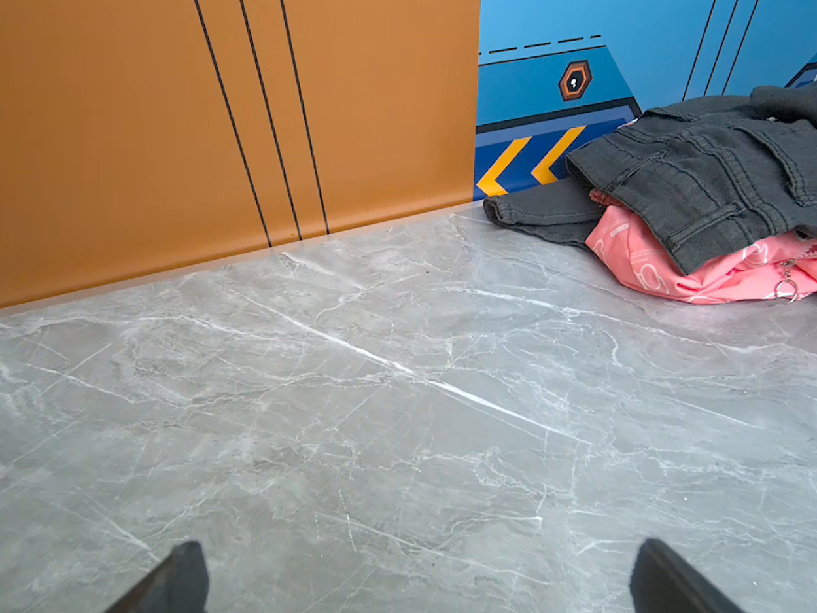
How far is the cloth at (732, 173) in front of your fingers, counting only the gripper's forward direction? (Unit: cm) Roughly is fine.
Counting only the direction the gripper points, the cloth at (732, 173) is ahead of the jaw tips by 32 cm.
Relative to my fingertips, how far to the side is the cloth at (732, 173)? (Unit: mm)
Lining my fingers up with the cloth at (732, 173) takes a sideways move of 267 mm to the right.
